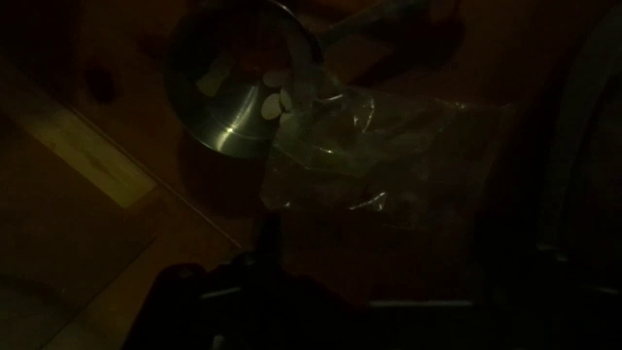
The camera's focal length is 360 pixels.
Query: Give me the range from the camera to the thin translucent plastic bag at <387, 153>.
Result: 20.7 centimetres
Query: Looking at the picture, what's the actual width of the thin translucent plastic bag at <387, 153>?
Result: 7.3 centimetres
